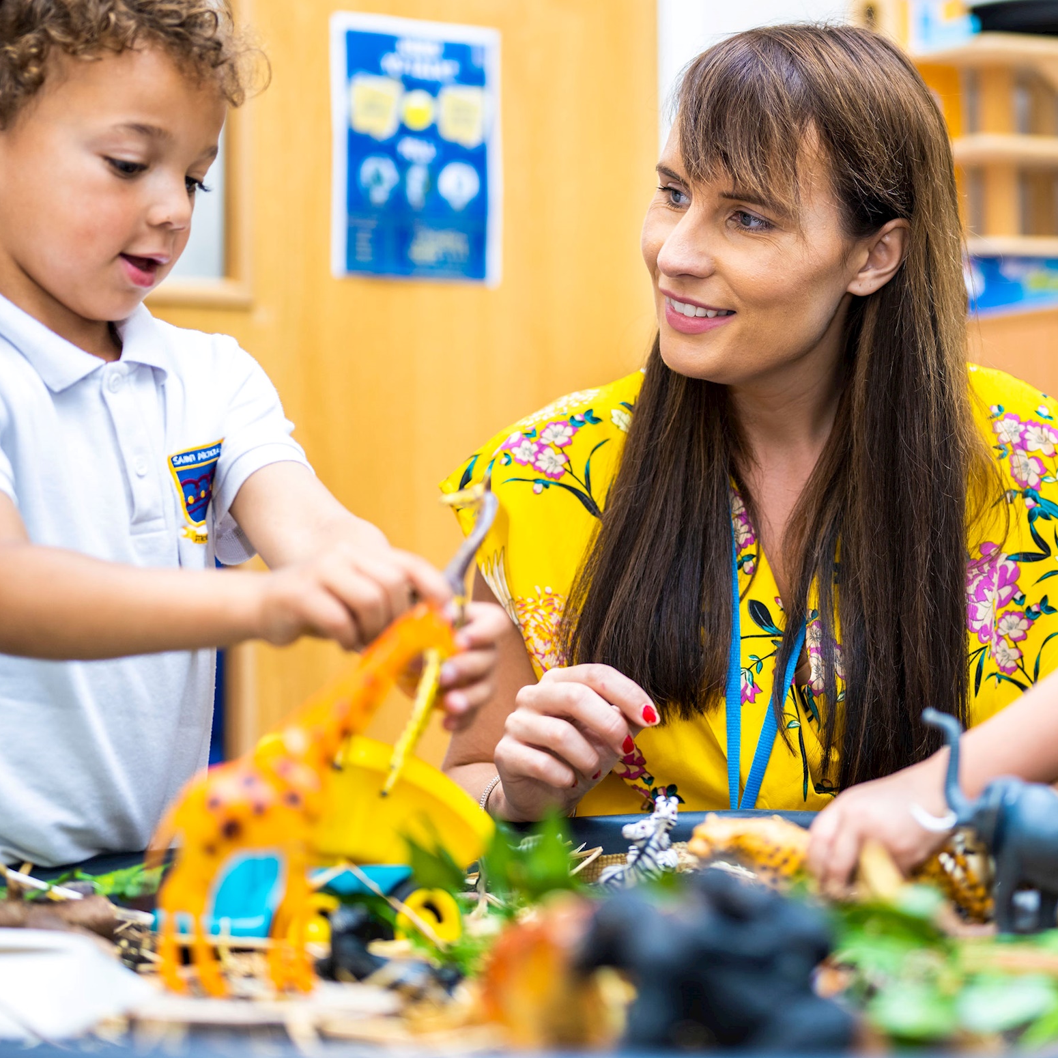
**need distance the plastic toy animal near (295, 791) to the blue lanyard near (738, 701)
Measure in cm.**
56.2 centimeters

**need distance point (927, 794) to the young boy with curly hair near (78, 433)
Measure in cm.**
58.1 centimeters

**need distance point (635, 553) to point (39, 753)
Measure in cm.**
42.8 centimeters

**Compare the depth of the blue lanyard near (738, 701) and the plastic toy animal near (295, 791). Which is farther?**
the blue lanyard

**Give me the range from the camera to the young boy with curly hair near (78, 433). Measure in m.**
1.718 meters

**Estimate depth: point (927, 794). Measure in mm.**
1488 millimeters

